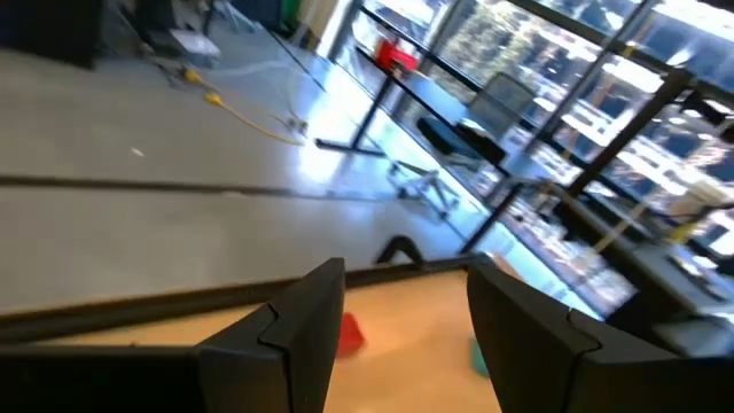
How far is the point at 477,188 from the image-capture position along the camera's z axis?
3704 mm

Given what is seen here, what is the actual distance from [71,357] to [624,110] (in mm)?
3731

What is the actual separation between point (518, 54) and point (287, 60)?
251.1 centimetres

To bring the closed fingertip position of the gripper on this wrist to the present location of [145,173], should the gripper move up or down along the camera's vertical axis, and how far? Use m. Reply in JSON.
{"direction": "up", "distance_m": 0.192}

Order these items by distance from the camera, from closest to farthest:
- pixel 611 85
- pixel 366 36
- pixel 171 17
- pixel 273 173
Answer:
pixel 273 173
pixel 171 17
pixel 611 85
pixel 366 36

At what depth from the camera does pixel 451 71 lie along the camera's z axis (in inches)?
158.82

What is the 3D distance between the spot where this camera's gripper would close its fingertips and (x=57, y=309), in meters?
0.34

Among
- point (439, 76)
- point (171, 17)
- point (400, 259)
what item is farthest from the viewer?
point (439, 76)

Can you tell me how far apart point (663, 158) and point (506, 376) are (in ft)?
11.94

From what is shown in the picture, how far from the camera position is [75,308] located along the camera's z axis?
1.019ft

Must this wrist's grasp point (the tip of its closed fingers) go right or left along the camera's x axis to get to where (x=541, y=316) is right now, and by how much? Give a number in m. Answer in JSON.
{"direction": "right", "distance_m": 0.022}

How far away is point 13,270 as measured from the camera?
1.14 metres

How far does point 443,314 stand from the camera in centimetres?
58.0

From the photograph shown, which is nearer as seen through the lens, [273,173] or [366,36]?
[273,173]

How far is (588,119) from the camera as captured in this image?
3.17m

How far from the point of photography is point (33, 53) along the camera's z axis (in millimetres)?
2029

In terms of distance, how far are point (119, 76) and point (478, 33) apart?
10.598ft

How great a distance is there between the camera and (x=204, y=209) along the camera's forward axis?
1763 mm

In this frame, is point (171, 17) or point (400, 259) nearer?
point (400, 259)

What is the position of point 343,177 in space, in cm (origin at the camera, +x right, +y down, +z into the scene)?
(-19.9, -24.3, 274.3)

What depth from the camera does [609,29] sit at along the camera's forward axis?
3.04 m

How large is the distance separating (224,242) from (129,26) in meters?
2.15

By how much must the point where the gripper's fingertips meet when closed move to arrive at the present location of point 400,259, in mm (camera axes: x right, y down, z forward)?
(41, 65, 522)

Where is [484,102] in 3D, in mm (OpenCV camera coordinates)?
(942, -888, 3057)

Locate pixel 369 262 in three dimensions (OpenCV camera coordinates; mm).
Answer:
(-3, 291, 2084)

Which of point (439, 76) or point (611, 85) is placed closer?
point (611, 85)

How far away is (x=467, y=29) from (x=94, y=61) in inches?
130.39
